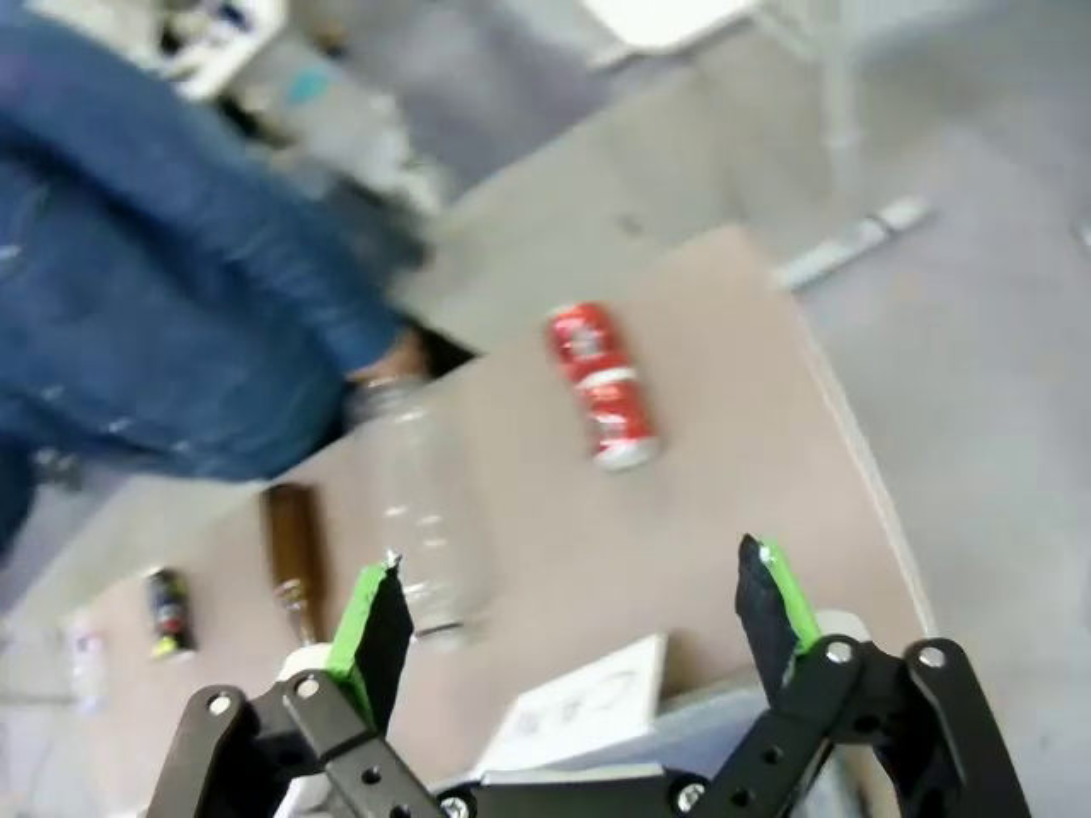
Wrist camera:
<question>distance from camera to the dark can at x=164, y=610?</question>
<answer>64.6 centimeters</answer>
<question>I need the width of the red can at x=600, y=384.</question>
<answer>4.1 centimeters</answer>
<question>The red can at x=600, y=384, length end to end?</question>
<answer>7.3 centimeters</answer>
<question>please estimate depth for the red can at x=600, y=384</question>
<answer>46.0 centimeters</answer>
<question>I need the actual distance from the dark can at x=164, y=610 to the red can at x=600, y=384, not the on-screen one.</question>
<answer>60.3 centimeters</answer>
